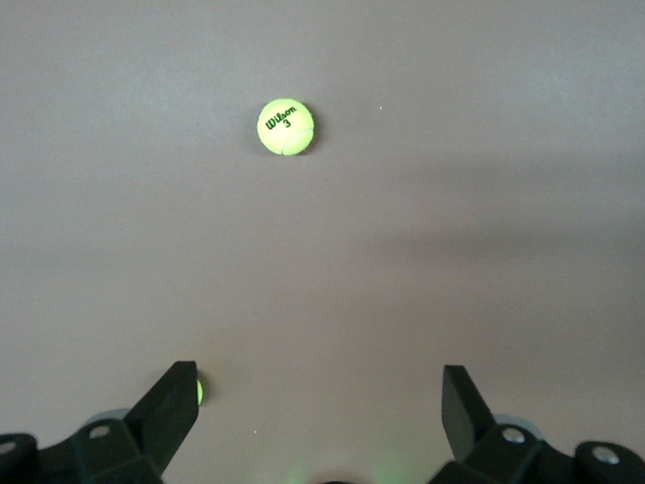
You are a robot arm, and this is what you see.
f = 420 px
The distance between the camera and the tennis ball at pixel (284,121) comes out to 48.5 centimeters.
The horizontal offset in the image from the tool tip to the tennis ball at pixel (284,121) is 6.2 centimeters left.
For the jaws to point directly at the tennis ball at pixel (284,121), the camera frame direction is up.
